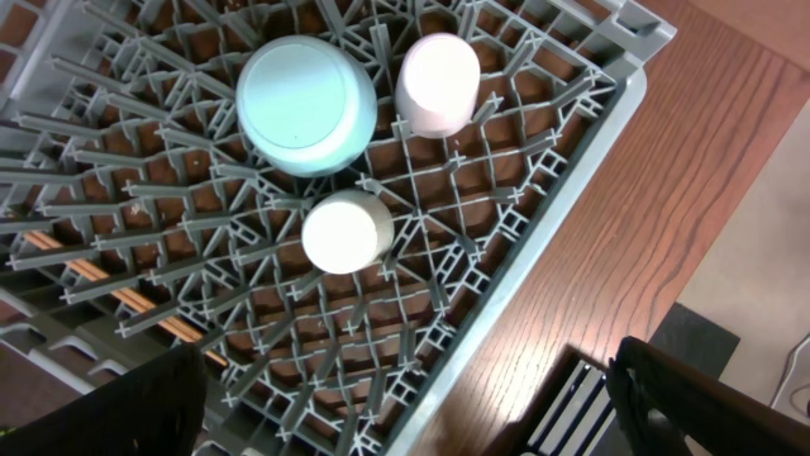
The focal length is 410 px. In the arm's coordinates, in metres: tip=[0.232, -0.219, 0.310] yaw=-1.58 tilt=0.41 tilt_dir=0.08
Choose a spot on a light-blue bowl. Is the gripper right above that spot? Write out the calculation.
Light-blue bowl: at (305, 88)
Where the gripper would land: (413, 253)
Error right in the picture ~ -0.084 m
Error up in the picture ~ 0.135 m
Picture right, in the arm's axes = (cos(yaw), sin(yaw)) = (cos(-1.58), sin(-1.58)) = (-0.009, -1.000)
Picture up, in the arm's axes = (-sin(yaw), cos(yaw)) = (1.000, -0.009)
Move = error right * picture right + error up * picture up = -0.084 * (-0.009, -1.000) + 0.135 * (1.000, -0.009) = (0.136, 0.083) m
New position = tip + move = (0.232, -0.219) + (0.136, 0.083) = (0.368, -0.136) m
Length of the move = sqrt(0.136**2 + 0.083**2) = 0.159 m
Lined up (within 0.02 m)? 0.159 >= 0.02, so no
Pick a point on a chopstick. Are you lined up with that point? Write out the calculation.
Chopstick: at (136, 302)
Where the gripper would land: (413, 253)
Error right in the picture ~ -0.281 m
Error up in the picture ~ -0.053 m
Picture right, in the arm's axes = (cos(yaw), sin(yaw)) = (cos(-1.58), sin(-1.58)) = (-0.009, -1.000)
Picture up, in the arm's axes = (-sin(yaw), cos(yaw)) = (1.000, -0.009)
Move = error right * picture right + error up * picture up = -0.281 * (-0.009, -1.000) + (-0.053) * (1.000, -0.009) = (-0.050, 0.281) m
New position = tip + move = (0.232, -0.219) + (-0.050, 0.281) = (0.182, 0.062) m
Length of the move = sqrt((-0.050)**2 + 0.281**2) = 0.285 m
Lined up (within 0.02 m)? 0.285 >= 0.02, so no
